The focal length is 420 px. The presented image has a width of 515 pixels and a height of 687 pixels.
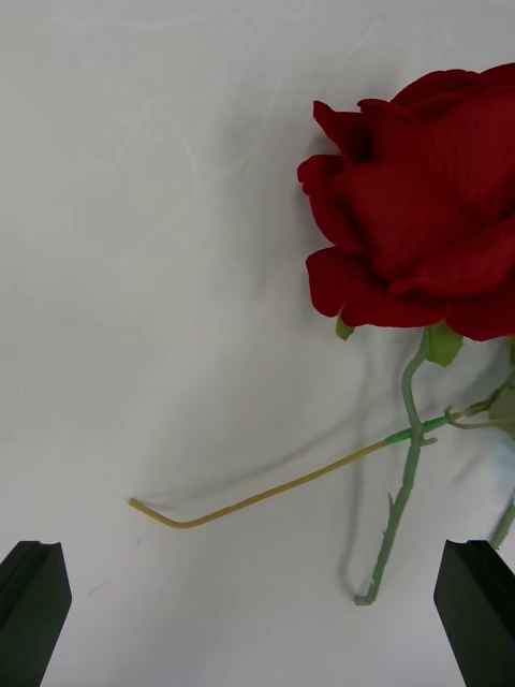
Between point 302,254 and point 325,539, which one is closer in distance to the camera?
point 302,254

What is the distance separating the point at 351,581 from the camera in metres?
0.277

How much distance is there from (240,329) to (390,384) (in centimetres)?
8.4

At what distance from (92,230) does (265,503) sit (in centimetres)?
16.6

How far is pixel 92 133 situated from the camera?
0.146m

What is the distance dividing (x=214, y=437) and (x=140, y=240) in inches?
3.96

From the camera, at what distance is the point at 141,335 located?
0.592 feet

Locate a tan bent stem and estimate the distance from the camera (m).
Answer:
[269, 493], 0.231 m

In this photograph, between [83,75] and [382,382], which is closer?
[83,75]

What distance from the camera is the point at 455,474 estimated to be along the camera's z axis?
0.249m

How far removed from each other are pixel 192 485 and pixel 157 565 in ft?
0.204

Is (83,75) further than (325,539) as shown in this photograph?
No

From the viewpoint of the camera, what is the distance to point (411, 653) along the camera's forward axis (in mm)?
328

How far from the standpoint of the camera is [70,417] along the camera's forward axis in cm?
19.1

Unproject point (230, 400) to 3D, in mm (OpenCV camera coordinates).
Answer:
(-12, 27, 202)

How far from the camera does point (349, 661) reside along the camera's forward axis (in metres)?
0.319

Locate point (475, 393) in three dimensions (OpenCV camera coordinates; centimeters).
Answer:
(11.8, 2.7, 22.5)

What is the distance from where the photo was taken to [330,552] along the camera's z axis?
0.261 meters
